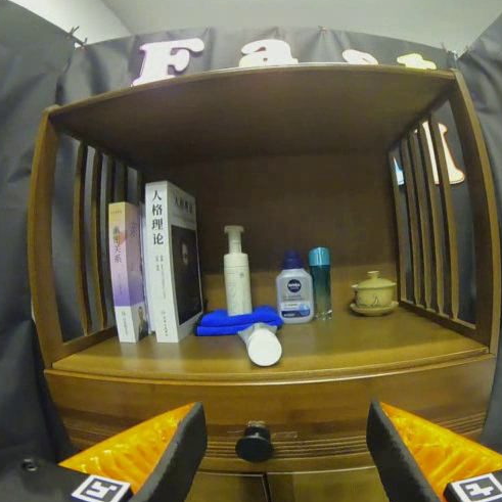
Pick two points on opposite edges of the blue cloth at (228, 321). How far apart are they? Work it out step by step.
Real size ≈ 12.9 cm
Edge pixels: (199, 324), (279, 317)
Apparent size = √((279 − 199)² + (324 − 317)²) = 80 px
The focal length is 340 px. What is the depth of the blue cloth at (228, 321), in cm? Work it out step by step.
Distance = focal length × real size / apparent size = 340 × 12.9 / 80 = 54.8 cm
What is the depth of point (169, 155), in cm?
59.5
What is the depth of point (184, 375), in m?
0.333
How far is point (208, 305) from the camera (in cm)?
67.2
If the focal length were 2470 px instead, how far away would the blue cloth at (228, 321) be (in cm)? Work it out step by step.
Distance = focal length × real size / apparent size = 2470 × 12.9 / 80 = 398.3 cm
